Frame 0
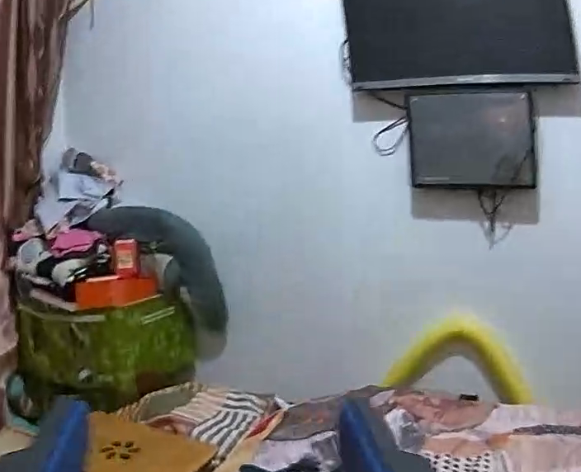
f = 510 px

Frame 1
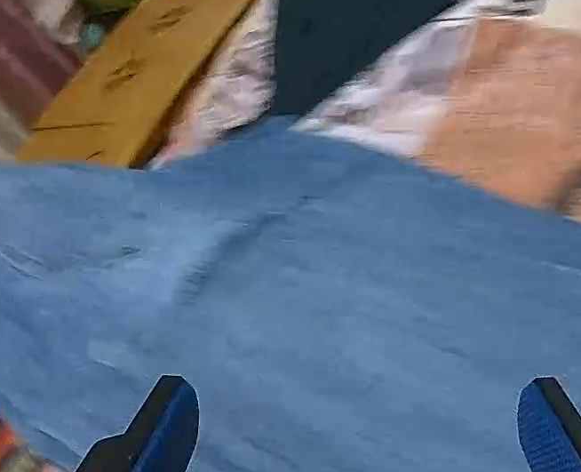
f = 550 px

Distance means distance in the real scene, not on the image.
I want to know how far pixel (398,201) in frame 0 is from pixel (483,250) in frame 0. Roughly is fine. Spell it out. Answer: thirty-one centimetres
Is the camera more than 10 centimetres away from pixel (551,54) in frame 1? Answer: yes
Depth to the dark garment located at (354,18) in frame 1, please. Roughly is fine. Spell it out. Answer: fifty-three centimetres
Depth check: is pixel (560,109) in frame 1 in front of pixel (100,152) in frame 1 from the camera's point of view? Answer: yes
